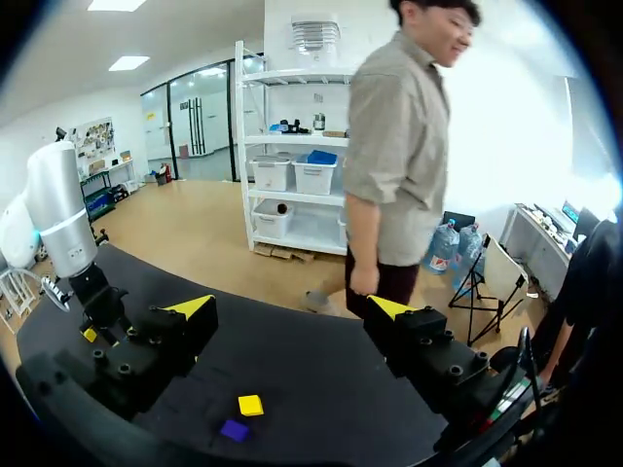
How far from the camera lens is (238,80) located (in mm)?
1127

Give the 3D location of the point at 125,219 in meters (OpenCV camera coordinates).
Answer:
(-2.657, -0.107, 2.344)

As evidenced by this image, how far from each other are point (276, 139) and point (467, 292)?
180.6 centimetres

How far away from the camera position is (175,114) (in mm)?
3072

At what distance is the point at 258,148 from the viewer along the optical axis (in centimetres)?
259.5

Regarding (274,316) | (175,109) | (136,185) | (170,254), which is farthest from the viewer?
(136,185)

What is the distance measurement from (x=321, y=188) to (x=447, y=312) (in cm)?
130.2

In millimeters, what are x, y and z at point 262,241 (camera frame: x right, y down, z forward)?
(-301, 132, 1735)

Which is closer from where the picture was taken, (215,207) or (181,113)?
(215,207)

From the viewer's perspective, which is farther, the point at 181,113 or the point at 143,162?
the point at 143,162

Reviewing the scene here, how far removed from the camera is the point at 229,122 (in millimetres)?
3001

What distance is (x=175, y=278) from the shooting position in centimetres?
47.0

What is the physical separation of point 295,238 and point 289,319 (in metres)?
1.291

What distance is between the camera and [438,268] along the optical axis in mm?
1431

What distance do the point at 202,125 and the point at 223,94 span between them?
72.1cm

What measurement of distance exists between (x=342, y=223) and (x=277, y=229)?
1.688 feet

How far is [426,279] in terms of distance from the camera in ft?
4.618

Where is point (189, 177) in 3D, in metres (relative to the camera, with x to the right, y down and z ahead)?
(-2.255, -1.017, 3.786)

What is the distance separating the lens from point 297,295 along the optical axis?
53.96 inches

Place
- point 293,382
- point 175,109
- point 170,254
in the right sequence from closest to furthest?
point 293,382 → point 170,254 → point 175,109

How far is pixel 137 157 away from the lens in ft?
11.255

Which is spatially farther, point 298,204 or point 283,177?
point 298,204

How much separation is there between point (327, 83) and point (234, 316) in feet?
5.672
